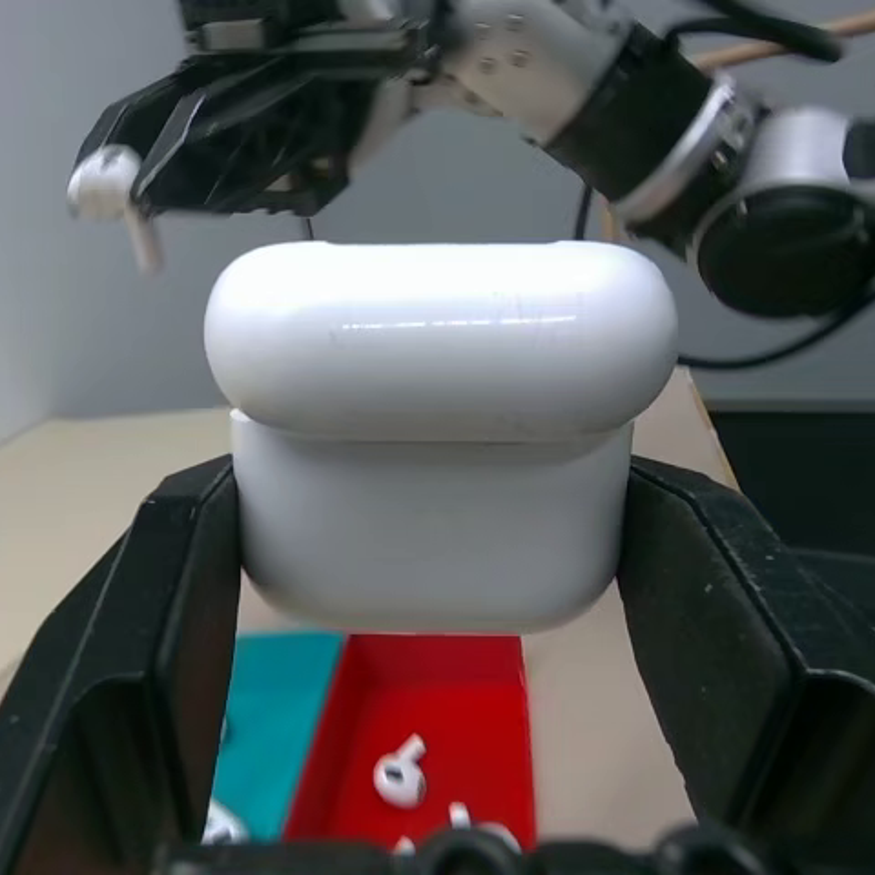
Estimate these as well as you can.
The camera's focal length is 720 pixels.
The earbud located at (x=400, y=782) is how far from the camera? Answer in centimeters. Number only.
24.9
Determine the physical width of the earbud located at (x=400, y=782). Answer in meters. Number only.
0.017
